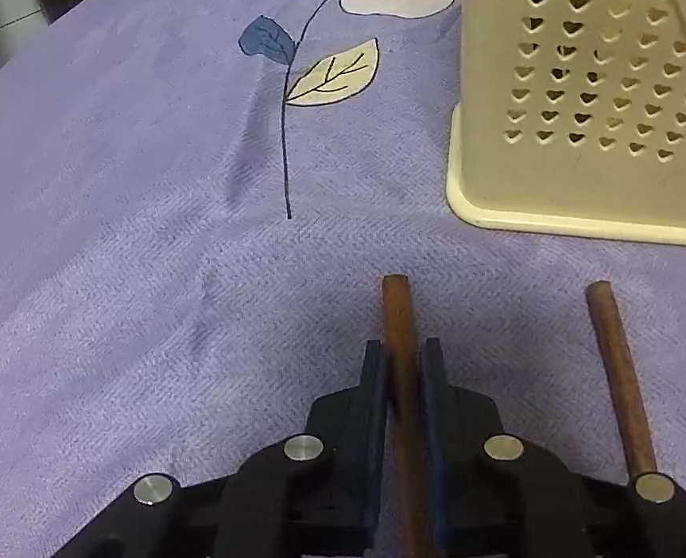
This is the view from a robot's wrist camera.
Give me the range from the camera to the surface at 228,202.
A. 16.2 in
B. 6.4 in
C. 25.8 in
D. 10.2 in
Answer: B
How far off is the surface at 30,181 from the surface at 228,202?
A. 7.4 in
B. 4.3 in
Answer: B
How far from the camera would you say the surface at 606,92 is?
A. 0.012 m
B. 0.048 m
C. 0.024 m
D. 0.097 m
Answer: D
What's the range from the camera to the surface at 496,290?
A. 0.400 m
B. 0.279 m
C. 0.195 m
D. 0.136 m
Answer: D
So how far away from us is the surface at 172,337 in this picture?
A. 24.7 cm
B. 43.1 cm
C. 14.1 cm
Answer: C
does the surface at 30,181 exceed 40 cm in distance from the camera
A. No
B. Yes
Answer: A
